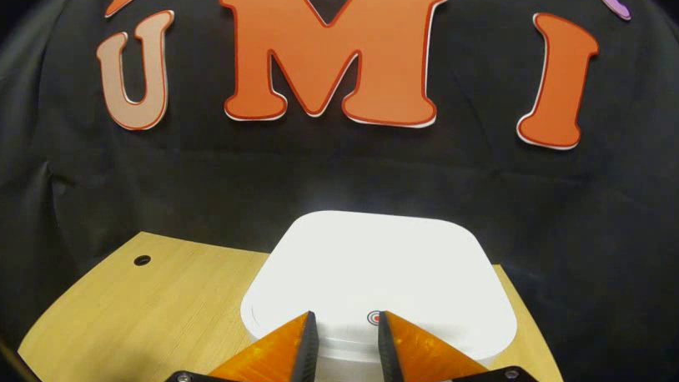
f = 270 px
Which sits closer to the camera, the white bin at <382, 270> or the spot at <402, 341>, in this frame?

The spot at <402, 341>.

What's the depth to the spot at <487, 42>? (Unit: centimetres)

Approx. 30.7 centimeters.

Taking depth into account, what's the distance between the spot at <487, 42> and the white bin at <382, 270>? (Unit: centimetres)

Approx. 40.4 centimeters.

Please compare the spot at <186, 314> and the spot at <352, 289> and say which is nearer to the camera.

The spot at <352, 289>.

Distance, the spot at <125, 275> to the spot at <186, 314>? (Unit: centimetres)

Approx. 29.2 centimeters.

